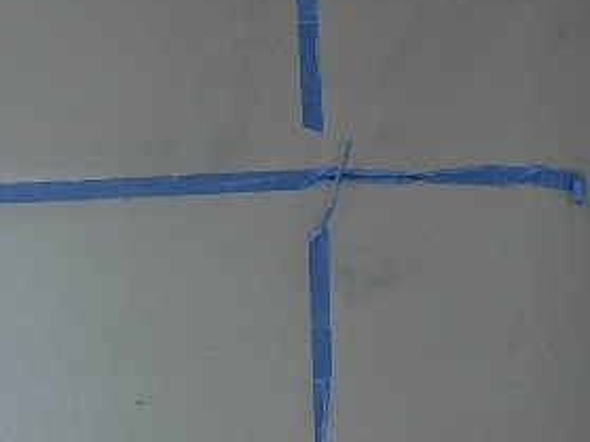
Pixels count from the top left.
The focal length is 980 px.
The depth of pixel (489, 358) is 0.501 m.
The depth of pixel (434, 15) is 0.485 m.
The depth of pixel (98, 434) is 0.497 m.
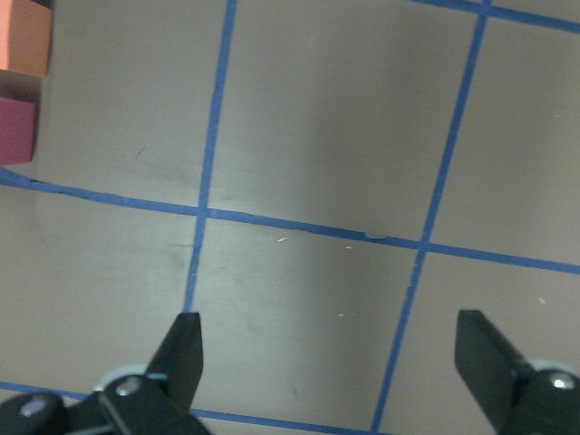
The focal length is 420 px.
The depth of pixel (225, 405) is 0.495 m.
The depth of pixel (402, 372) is 0.490 m.
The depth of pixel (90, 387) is 0.486 m.
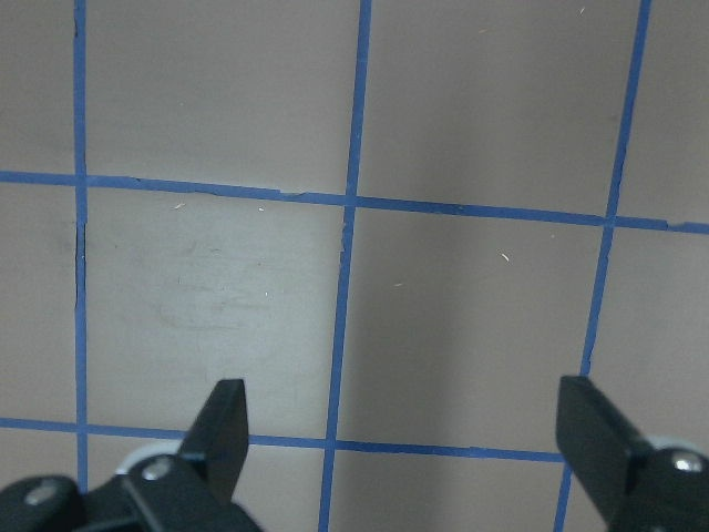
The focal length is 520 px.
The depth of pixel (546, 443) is 0.514 m.
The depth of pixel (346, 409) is 0.502 m.
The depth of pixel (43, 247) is 0.468 m.
